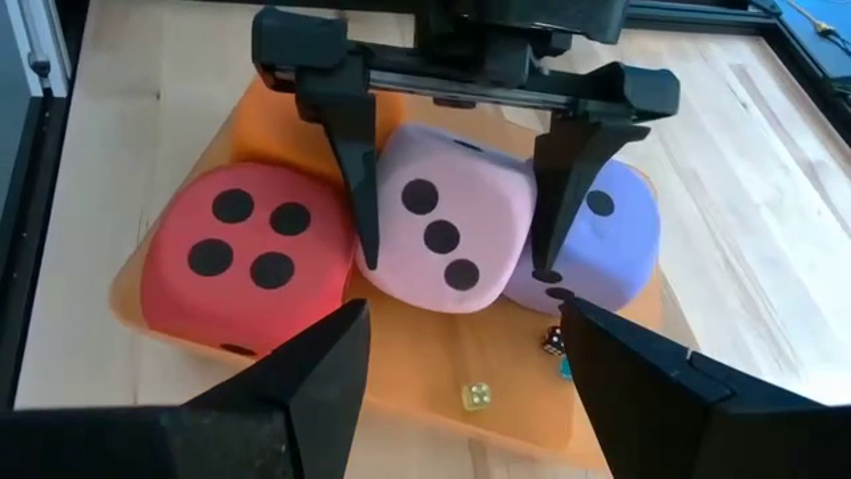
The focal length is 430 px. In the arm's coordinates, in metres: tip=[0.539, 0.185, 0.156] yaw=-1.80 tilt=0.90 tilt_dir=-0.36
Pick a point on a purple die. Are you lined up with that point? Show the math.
Purple die: pixel (614, 222)
Spot straight below the gripper: (410, 407)
Gap right in the picture ≈ 0.099 m
Gap up in the picture ≈ 0.083 m
Picture right, in the arm's axes = (cos(yaw), sin(yaw)) = (cos(-1.80), sin(-1.80)) = (-0.227, -0.974)
Picture up, in the arm's axes = (-sin(yaw), cos(yaw)) = (0.974, -0.227)
Move = gap right · picture right + gap up · picture up = 0.099 · (-0.227, -0.974) + 0.083 · (0.974, -0.227) = (0.058, -0.115) m
Target = tip + move = (0.539, 0.185) + (0.058, -0.115) = (0.597, 0.070) m
Length of the move = √(0.058² + (-0.115)²) = 0.129 m
Lined up (within 0.02 m)? 0.129 ≥ 0.02, so no
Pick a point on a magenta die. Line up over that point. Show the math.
Magenta die: pixel (246, 260)
Spot straight below the gripper: (410, 407)
Gap right in the picture ≈ -0.080 m
Gap up in the picture ≈ 0.045 m
Picture right, in the arm's axes = (cos(yaw), sin(yaw)) = (cos(-1.80), sin(-1.80)) = (-0.227, -0.974)
Picture up, in the arm's axes = (-sin(yaw), cos(yaw)) = (0.974, -0.227)
Move = gap right · picture right + gap up · picture up = -0.080 · (-0.227, -0.974) + 0.045 · (0.974, -0.227) = (0.062, 0.068) m
Target = tip + move = (0.539, 0.185) + (0.062, 0.068) = (0.601, 0.253) m
Length of the move = √(0.062² + 0.068²) = 0.092 m
Lined up before moving (within 0.02 m)? 0.092 ≥ 0.02, so no
